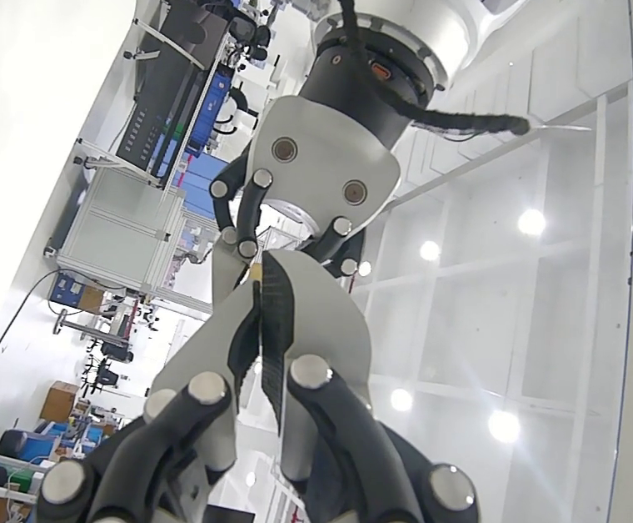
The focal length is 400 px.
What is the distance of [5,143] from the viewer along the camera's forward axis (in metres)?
0.307

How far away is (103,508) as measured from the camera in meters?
0.057

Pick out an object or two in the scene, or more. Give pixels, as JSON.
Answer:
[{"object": "thin key", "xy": [256, 273]}]

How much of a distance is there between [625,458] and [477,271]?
2066 millimetres

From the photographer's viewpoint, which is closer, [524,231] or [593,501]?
[593,501]

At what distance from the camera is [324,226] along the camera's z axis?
0.632 feet

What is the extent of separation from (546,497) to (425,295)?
2.206 metres

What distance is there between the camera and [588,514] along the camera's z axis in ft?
9.679

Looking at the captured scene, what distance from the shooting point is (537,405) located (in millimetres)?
3499

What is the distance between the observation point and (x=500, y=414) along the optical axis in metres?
3.687

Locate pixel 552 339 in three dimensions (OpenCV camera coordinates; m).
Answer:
(1.966, 0.645, 3.648)

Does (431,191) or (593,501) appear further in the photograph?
(431,191)

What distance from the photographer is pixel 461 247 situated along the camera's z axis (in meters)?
4.754

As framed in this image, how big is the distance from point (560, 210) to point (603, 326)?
3.819ft

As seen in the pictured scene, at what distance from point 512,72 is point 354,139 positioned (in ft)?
17.772

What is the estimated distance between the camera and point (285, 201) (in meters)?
0.188

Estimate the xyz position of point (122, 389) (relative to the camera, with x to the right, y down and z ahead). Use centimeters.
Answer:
(-256.6, 172.6, 503.5)

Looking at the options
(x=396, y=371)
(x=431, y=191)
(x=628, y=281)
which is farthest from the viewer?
(x=431, y=191)
